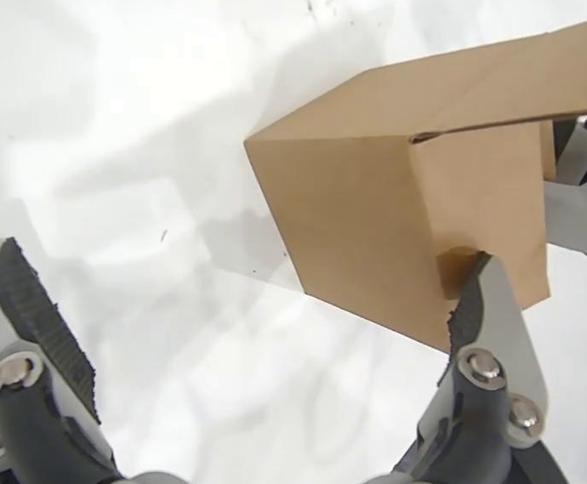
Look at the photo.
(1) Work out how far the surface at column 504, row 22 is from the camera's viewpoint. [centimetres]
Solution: 26.9 cm
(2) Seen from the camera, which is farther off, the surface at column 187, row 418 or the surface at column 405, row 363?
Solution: the surface at column 405, row 363
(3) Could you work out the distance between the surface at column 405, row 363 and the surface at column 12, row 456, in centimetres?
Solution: 23.9 cm
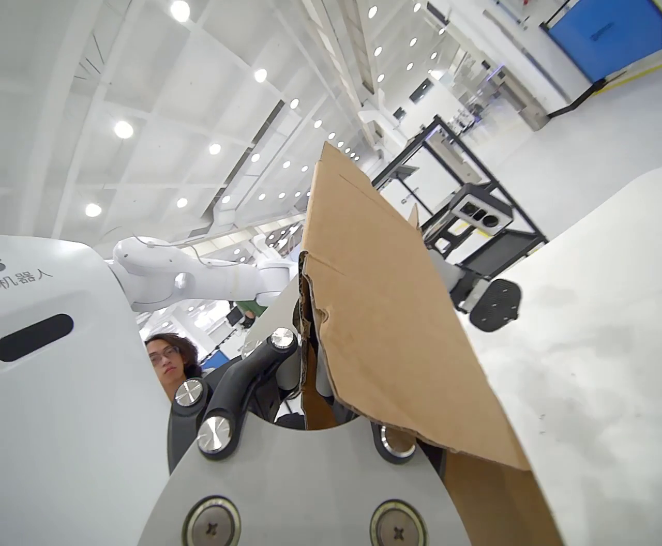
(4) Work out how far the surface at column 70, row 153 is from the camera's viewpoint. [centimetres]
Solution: 250.2 cm
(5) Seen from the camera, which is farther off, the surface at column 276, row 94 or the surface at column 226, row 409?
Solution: the surface at column 276, row 94
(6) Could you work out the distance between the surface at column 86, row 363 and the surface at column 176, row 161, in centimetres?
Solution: 410.9 cm
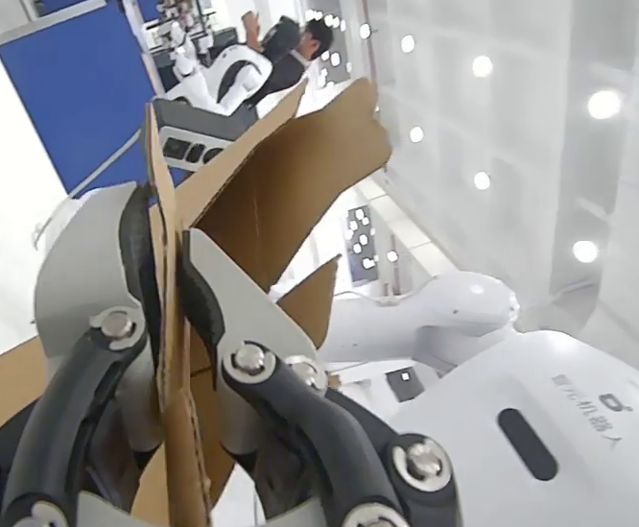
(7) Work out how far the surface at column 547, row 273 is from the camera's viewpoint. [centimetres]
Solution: 556.4 cm
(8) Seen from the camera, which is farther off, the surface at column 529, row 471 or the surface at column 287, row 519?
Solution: the surface at column 529, row 471
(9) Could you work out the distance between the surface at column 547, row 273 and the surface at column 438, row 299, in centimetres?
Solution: 538.3 cm
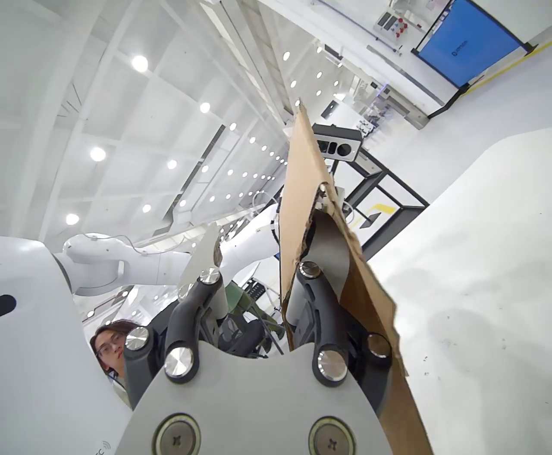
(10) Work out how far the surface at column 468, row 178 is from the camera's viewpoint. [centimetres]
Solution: 44.4 cm
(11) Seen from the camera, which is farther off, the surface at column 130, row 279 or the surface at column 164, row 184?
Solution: the surface at column 164, row 184
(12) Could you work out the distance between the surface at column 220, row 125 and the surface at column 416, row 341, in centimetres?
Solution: 494.8 cm
